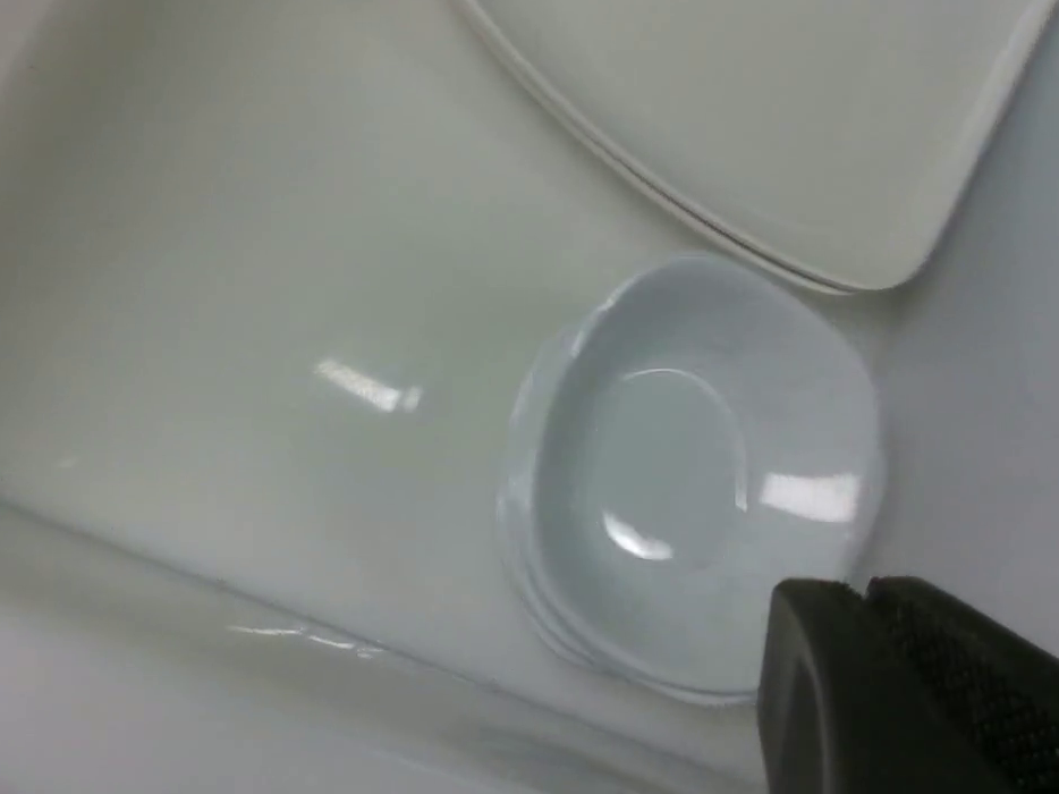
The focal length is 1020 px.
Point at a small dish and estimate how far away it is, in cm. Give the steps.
Pixel: (696, 478)
Edges: (577, 660), (791, 297)
Apparent span = sqrt((791 - 577)^2 + (660 - 297)^2) = 421 px
Actual span ≈ 13.5 cm
Depth = focal length * actual span / apparent span = 1020 * 13.5 / 421 = 32.7 cm
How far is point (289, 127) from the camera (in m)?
0.349
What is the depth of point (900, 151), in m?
0.401
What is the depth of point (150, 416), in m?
0.323
